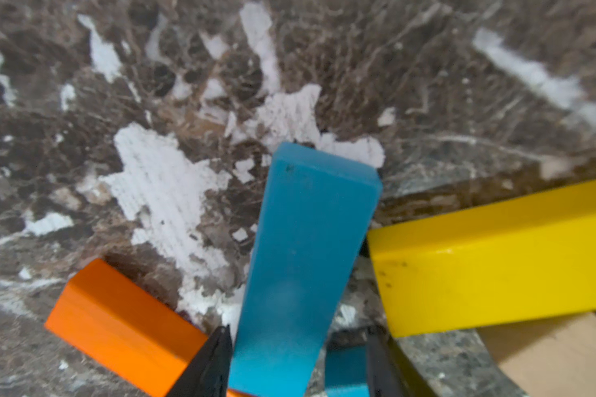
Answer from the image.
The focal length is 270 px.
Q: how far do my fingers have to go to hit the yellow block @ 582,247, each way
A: 7 cm to the right, 4 cm up, 1 cm back.
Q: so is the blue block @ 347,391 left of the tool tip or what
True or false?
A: False.
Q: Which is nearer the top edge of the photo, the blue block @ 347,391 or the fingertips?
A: The fingertips.
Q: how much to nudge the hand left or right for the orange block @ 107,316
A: 7 cm to the left.
